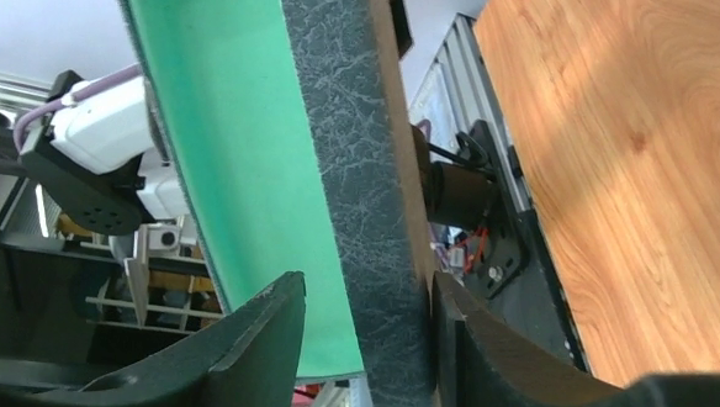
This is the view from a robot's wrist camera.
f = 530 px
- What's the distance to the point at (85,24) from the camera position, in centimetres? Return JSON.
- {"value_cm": 73.5}
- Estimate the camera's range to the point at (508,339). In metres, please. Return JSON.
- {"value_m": 0.091}
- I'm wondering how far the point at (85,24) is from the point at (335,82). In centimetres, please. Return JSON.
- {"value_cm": 75.8}
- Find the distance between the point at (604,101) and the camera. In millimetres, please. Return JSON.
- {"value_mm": 402}
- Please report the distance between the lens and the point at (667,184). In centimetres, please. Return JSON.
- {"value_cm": 32.9}
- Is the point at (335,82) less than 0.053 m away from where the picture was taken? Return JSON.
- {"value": false}
